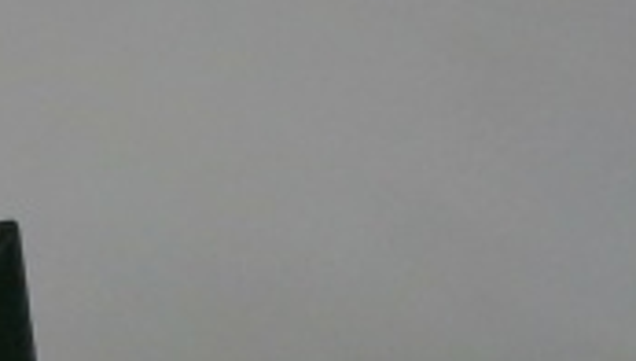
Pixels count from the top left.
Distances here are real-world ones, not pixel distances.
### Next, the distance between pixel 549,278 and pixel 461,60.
~8.4 cm

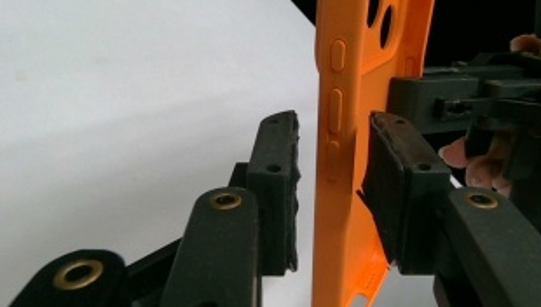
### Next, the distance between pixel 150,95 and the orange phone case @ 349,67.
~24.7 cm

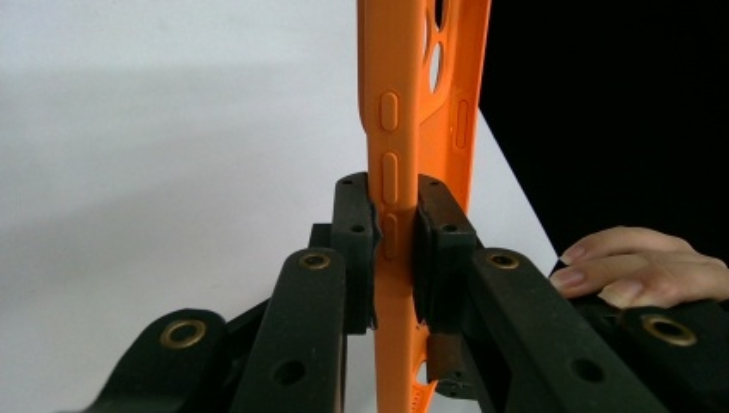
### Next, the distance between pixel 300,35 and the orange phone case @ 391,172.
~27.0 cm

